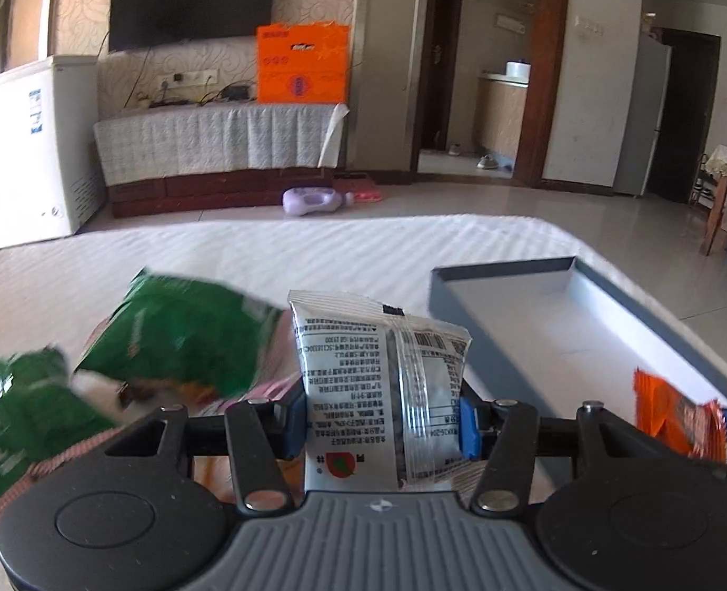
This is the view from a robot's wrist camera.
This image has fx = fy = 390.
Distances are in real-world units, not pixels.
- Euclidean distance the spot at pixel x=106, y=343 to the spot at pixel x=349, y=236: 31.8 cm
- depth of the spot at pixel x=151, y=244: 42.1 cm
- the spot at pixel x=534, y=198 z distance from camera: 241.4 cm
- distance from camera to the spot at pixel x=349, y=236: 46.1 cm
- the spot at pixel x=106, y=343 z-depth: 18.7 cm
